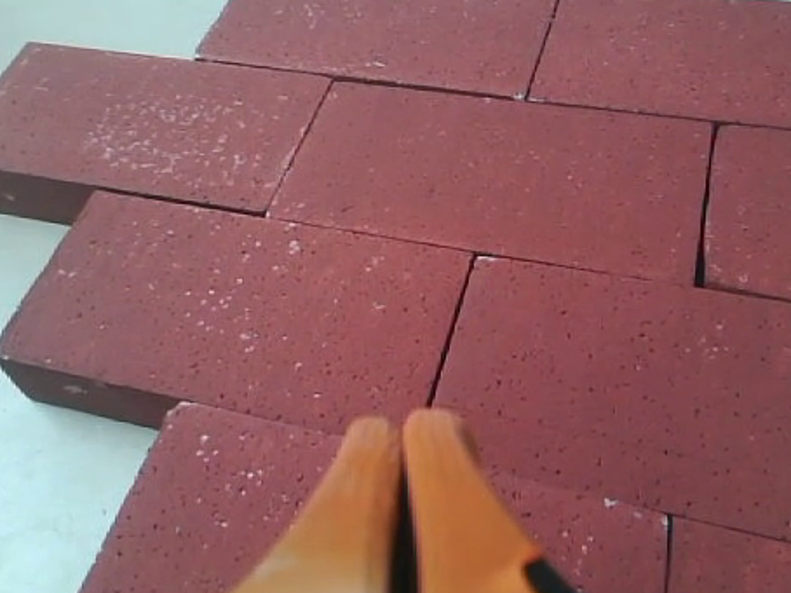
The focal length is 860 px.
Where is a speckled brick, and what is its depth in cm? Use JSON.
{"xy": [403, 27], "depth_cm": 58.4}
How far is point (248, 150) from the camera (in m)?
0.529
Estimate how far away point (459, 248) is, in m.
0.462
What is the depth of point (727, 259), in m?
0.437
